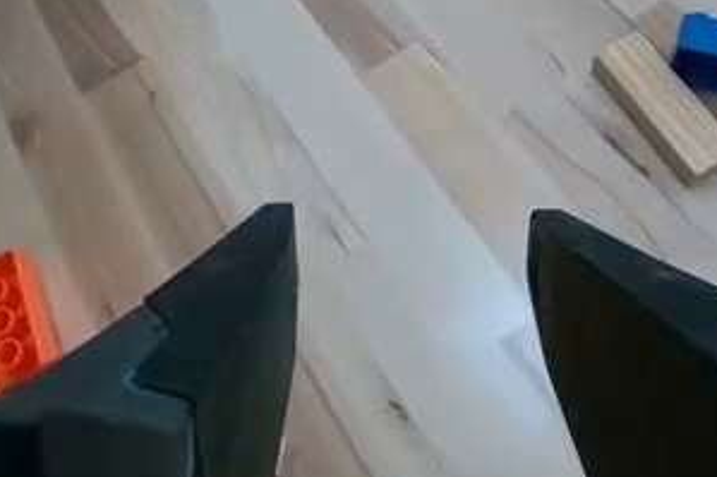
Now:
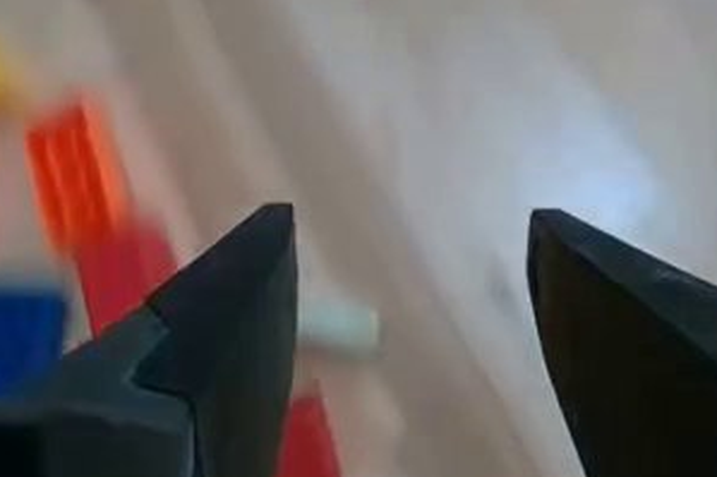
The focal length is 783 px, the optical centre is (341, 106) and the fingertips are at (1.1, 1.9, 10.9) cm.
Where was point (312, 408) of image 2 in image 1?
out of view
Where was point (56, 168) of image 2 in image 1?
out of view
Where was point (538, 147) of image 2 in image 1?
[421, 270]
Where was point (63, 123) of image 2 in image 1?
out of view
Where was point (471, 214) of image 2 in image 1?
[363, 335]
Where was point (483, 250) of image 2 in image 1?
[374, 369]
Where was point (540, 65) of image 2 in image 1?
[423, 197]
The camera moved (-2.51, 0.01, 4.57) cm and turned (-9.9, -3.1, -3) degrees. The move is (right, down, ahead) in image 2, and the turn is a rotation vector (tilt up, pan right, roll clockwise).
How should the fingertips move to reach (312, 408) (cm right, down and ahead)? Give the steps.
In image 1: out of view, so can't triangulate
Depth by eye: about 28.5 cm
Right of the camera = (x - centre x) * depth / focal length = (312 - 341) * 28.5 / 783 = -1.1 cm
Down from the camera = (y - centre y) * depth / focal length = (408 - 106) * 28.5 / 783 = 11.0 cm
Offset = (right, down, depth) - fingertips = (-1.1, 11.0, 28.5) - (1.1, 1.9, 10.9) = (-2.2, 9.1, 17.6) cm
Between the fingers? no
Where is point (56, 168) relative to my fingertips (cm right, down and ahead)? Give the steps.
In image 1: out of view, so can't triangulate
Depth by eye: about 33.1 cm
Right of the camera = (x - centre x) * depth / focal length = (56 - 341) * 33.1 / 783 = -12.0 cm
Down from the camera = (y - centre y) * depth / focal length = (168 - 106) * 33.1 / 783 = 2.6 cm
Offset = (right, down, depth) - fingertips = (-12.0, 2.6, 33.1) - (1.1, 1.9, 10.9) = (-13.1, 0.7, 22.2) cm
Between the fingers? no
